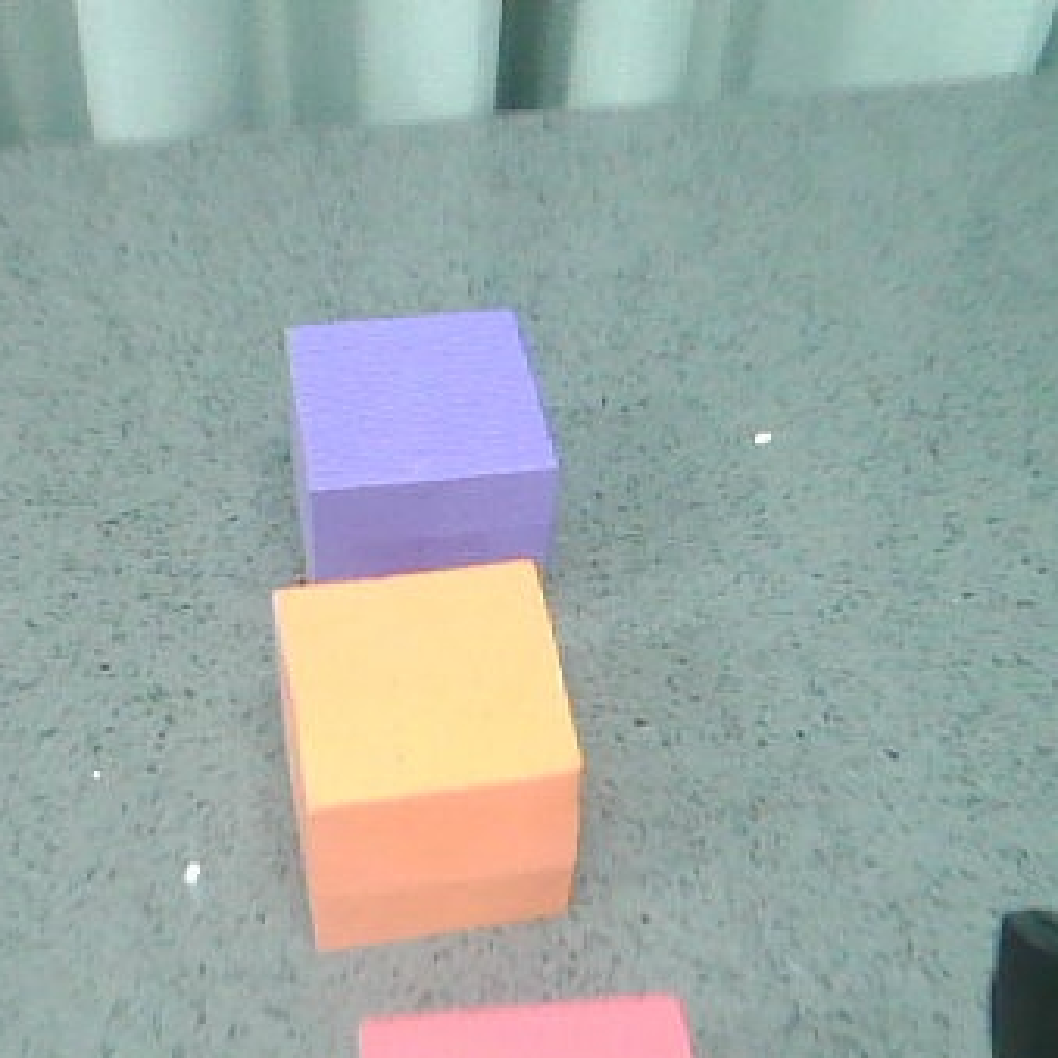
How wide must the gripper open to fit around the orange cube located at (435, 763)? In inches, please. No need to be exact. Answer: 2
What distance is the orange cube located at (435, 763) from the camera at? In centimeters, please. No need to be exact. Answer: 31
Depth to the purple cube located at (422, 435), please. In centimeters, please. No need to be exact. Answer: 37
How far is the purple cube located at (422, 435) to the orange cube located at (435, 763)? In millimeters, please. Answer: 100
